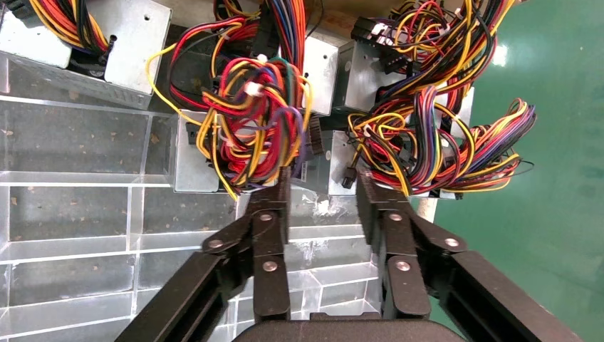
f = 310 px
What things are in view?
In view are metal boxes with bundles of coloured wires, a clear divided container, a green surface and a black gripper.
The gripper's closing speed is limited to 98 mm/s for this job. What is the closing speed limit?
The closing speed limit is 98 mm/s.
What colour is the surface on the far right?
The surface on the far right is green.
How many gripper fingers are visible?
Two gripper fingers.
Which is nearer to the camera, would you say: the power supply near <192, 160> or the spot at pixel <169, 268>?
power supply near <192, 160>
